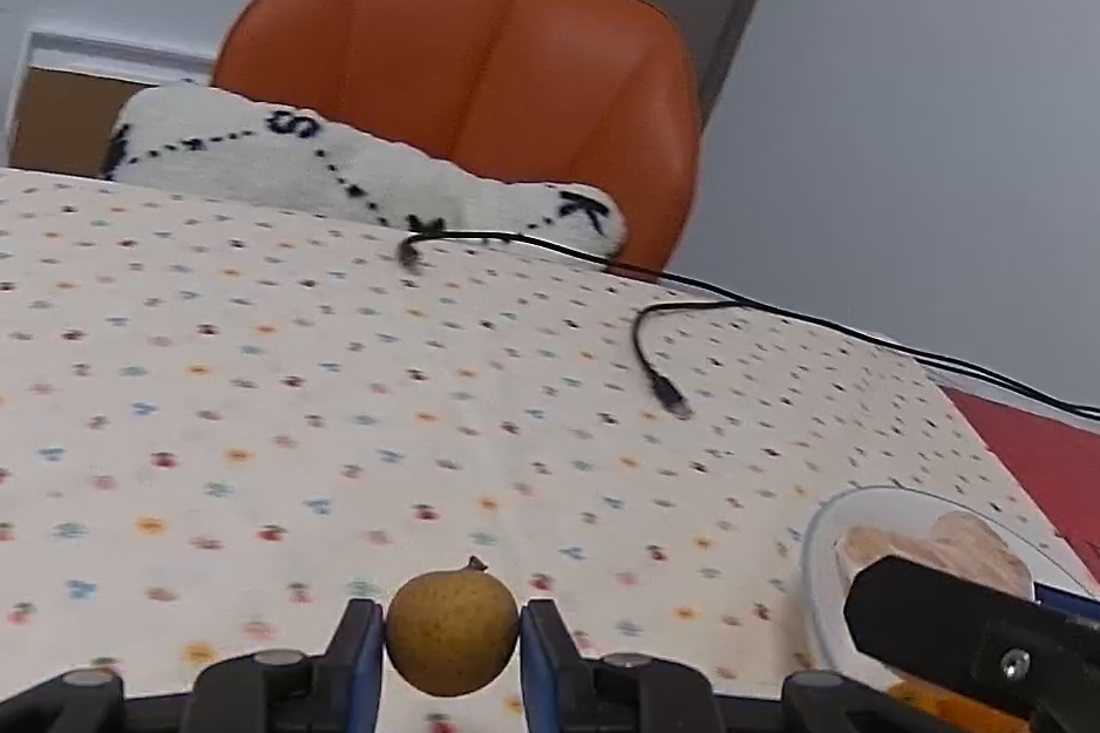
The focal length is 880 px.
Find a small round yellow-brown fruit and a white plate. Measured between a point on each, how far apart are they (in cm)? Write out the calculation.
Small round yellow-brown fruit: pixel (448, 623), depth ≈ 14.1 cm
White plate: pixel (910, 511), depth ≈ 32.1 cm
Difference in the image plane ≈ 18.6 cm
Depth difference = 32.1 - 14.1 = 18.0 cm
Total distance = √(difference in the image plane² + depth difference²) = √(18.6² + 18.0²) = 25.9 cm
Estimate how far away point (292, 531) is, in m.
0.262
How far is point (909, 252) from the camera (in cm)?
117.0
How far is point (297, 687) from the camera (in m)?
0.107
